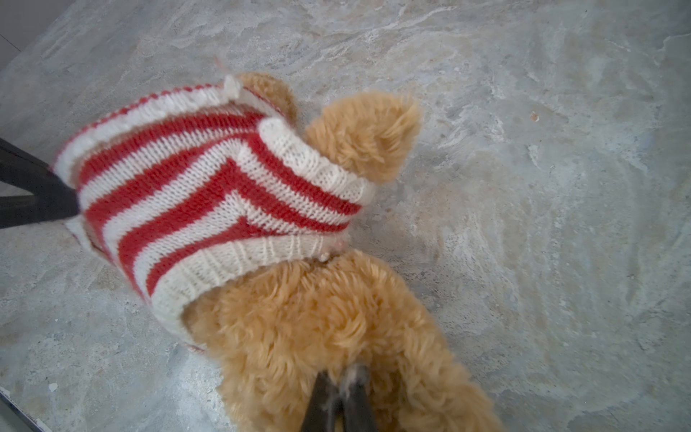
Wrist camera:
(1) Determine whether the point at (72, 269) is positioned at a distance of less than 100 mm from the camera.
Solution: No
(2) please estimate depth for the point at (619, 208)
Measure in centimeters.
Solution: Relative to the camera, the point at (619, 208) sits at a depth of 19.6 cm.
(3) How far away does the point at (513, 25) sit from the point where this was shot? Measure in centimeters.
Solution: The point at (513, 25) appears at a camera distance of 28.1 cm.
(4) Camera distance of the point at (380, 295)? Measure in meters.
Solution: Looking through the camera, the point at (380, 295) is about 0.094 m away.
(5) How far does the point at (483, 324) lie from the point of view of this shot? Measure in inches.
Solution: From where the picture was taken, the point at (483, 324) is about 7.1 in away.
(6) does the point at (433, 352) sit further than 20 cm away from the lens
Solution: No
